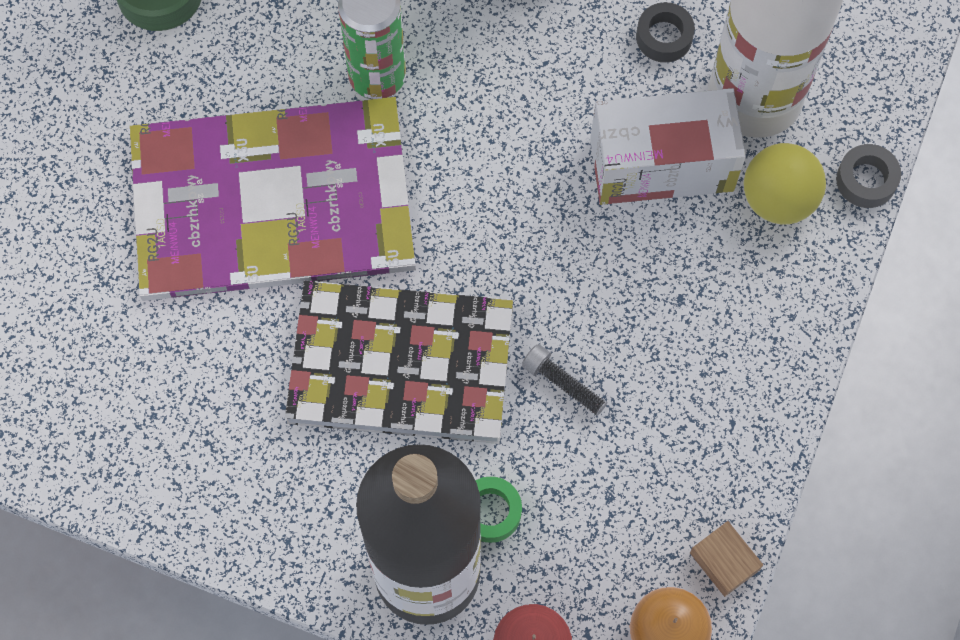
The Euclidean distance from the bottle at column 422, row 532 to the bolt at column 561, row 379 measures 33 cm.
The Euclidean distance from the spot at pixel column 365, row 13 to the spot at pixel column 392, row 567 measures 49 cm.
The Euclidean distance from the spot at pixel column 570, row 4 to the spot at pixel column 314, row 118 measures 26 cm.
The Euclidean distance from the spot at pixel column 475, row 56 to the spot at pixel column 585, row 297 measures 26 cm.
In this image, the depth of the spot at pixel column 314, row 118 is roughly 160 cm.
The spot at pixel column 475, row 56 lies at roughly 163 cm from the camera.
